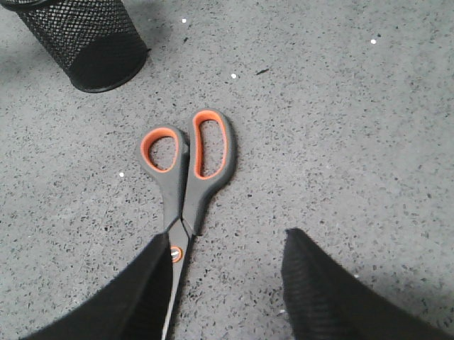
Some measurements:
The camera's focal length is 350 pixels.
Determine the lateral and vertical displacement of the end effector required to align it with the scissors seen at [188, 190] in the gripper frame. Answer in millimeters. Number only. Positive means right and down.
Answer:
-28, 34
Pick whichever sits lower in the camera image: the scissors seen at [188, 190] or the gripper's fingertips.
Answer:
the gripper's fingertips
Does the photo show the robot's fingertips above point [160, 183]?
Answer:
no
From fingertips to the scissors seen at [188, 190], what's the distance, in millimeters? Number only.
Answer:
133
